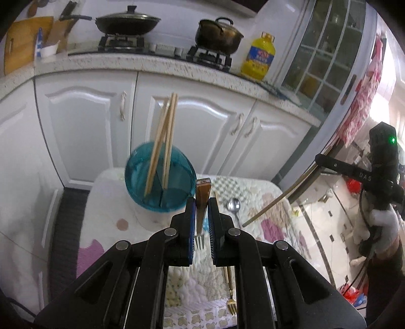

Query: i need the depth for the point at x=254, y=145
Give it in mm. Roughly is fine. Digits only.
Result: 732
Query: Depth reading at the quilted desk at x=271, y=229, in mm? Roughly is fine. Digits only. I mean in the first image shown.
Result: 375
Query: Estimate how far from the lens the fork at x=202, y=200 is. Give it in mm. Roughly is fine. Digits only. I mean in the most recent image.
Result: 118
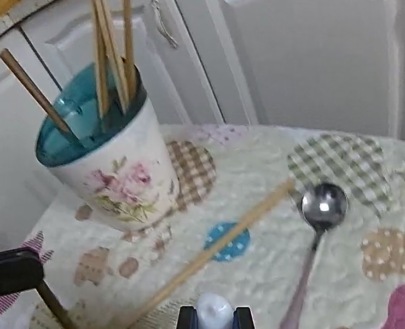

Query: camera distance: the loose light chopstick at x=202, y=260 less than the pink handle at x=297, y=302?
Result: No.
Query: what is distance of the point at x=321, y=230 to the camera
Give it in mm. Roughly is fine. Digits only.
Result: 265
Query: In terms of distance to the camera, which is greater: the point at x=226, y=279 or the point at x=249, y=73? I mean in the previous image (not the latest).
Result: point at x=249, y=73
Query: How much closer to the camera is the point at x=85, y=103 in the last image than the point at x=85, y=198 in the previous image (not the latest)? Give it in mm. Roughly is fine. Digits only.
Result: 361
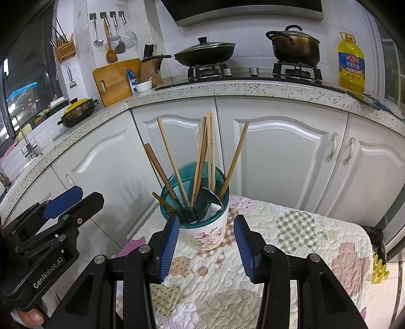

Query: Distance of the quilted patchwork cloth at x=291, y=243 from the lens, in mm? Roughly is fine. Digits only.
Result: 270
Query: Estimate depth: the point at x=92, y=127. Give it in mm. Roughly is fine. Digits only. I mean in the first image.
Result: 482
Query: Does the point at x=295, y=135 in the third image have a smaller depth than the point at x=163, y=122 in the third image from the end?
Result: No.
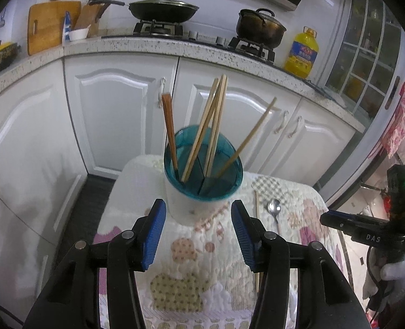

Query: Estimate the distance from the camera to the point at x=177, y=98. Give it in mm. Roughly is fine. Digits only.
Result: 513
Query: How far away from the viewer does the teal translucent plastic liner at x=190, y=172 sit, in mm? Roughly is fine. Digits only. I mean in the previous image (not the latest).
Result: 299
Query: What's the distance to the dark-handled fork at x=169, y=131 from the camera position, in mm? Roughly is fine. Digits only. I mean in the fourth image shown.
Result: 202
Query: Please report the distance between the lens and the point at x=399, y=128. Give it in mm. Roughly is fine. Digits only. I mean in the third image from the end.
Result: 540
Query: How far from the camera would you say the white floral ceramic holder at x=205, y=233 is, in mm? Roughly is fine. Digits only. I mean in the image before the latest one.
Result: 236
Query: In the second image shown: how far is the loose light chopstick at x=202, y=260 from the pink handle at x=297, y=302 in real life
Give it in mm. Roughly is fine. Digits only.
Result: 92
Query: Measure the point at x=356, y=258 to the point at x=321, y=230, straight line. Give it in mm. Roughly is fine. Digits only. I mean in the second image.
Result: 40
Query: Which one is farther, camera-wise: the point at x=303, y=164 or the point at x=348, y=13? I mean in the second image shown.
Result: point at x=348, y=13
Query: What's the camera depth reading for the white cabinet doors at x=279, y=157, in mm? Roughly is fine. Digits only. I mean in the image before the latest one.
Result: 503
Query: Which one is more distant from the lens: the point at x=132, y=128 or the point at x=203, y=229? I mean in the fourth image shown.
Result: point at x=132, y=128
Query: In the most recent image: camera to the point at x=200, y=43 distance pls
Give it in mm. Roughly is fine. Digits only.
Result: 428
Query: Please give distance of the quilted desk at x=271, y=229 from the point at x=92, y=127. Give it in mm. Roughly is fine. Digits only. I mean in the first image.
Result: 701
